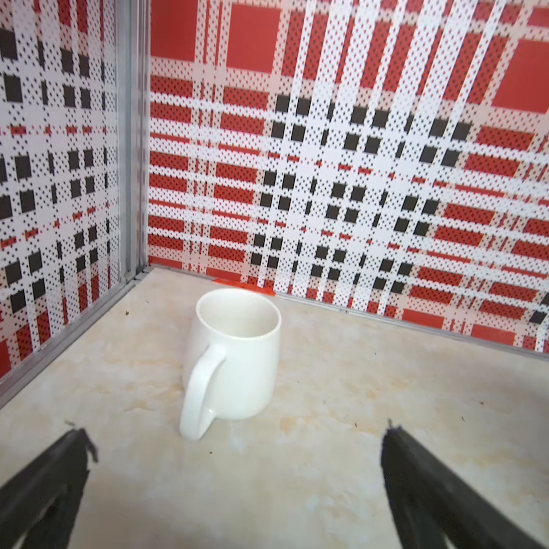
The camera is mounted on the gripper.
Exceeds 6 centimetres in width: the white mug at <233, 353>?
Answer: Yep.
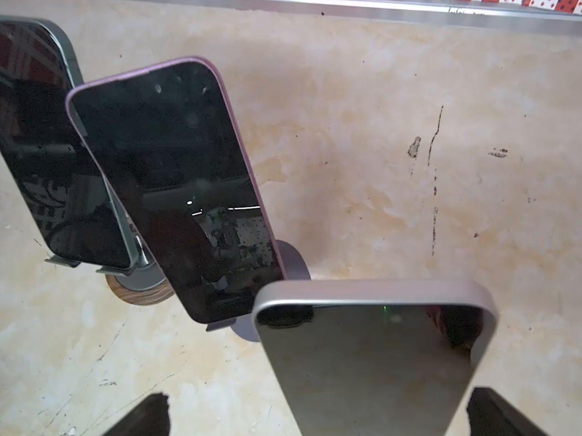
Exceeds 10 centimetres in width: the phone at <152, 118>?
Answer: Nope.
